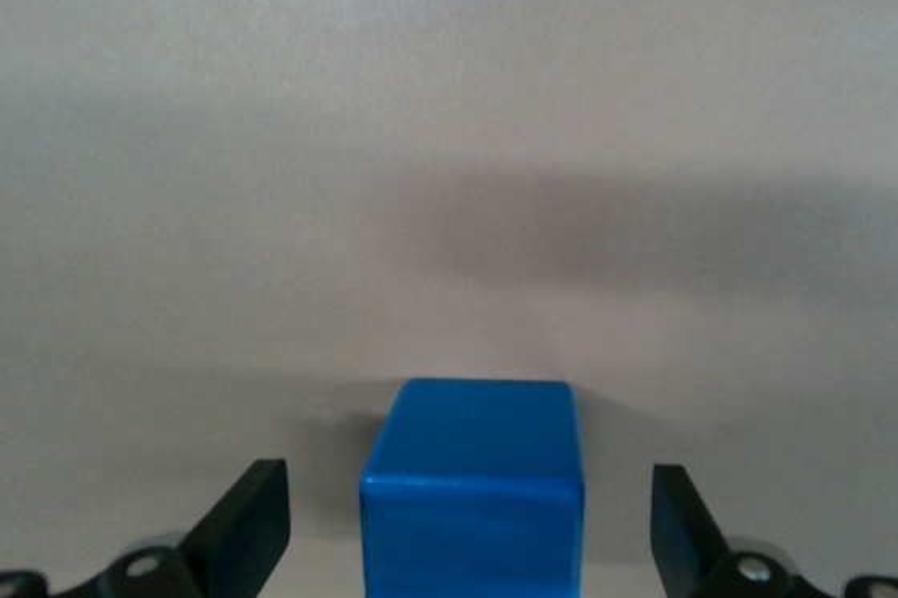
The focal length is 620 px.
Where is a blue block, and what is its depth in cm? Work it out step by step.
Pixel: (472, 483)
Edge pixels: (361, 508), (582, 508)
Span in pixels = 582 - 361 = 221 px
Actual span: about 4.6 cm
Distance from the camera = focal length * actual span / span in pixels = 620 * 4.6 / 221 = 12.9 cm
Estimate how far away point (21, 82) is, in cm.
15.6
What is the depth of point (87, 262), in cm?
16.7
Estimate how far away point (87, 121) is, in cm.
15.8
